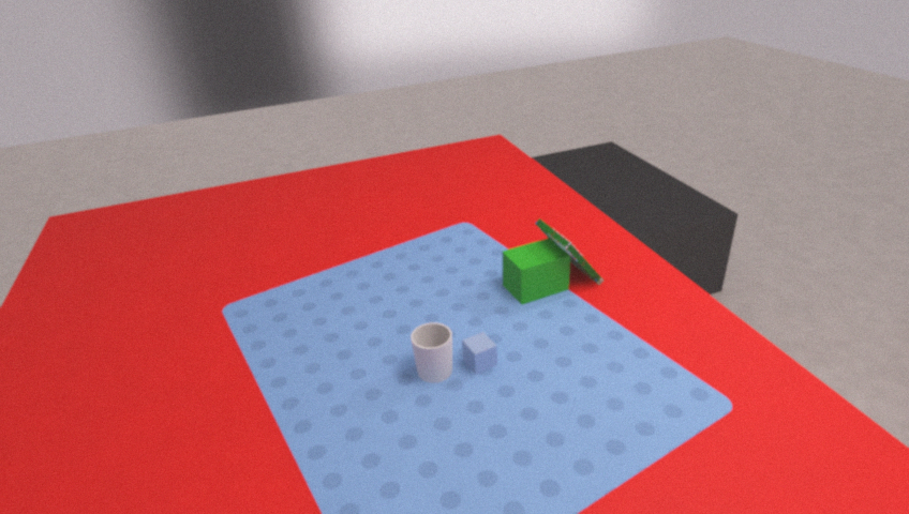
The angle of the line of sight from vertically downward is 59 degrees.
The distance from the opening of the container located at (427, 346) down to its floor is 4.9 cm.
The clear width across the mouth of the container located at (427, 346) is 4.5 cm.
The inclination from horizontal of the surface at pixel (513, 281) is 90 degrees.
